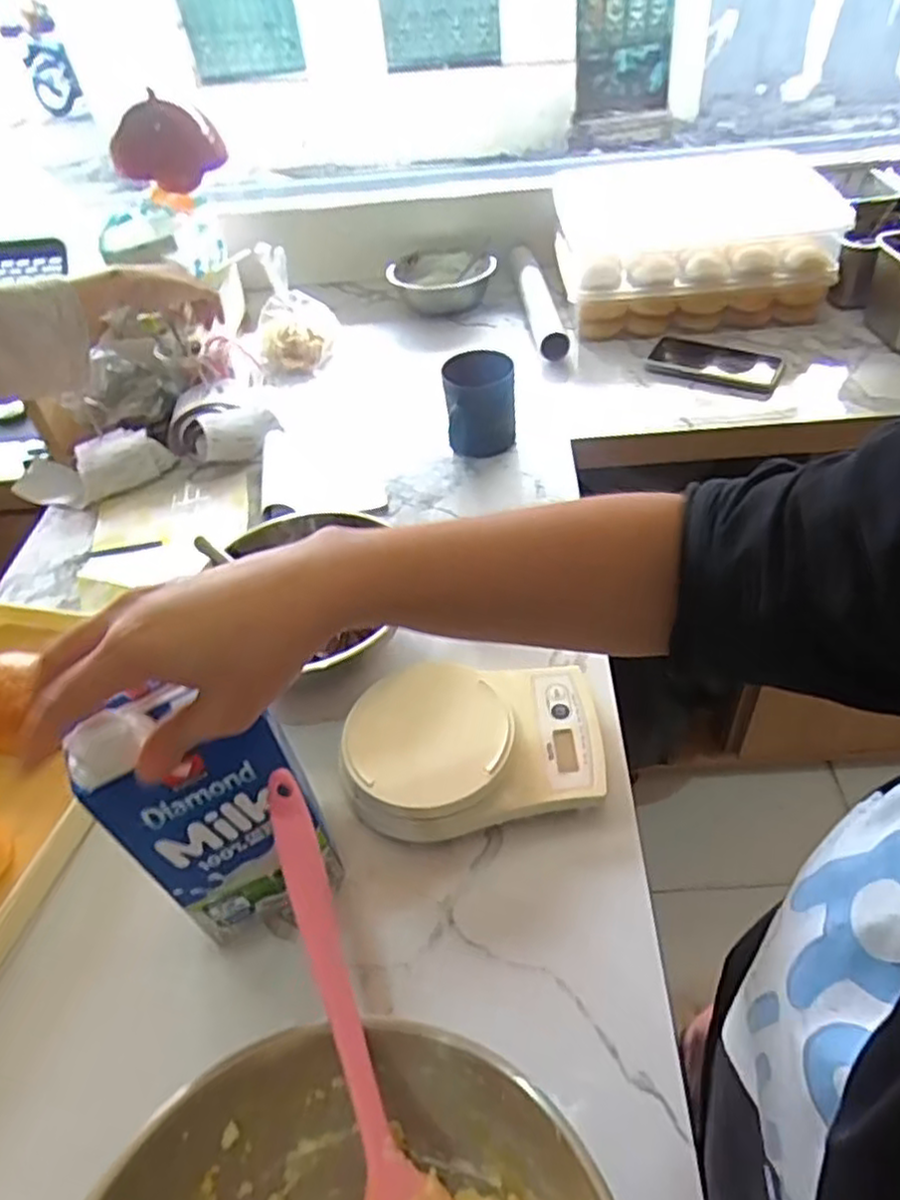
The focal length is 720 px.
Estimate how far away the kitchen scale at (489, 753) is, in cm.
53.1
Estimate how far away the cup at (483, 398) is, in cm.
80.7
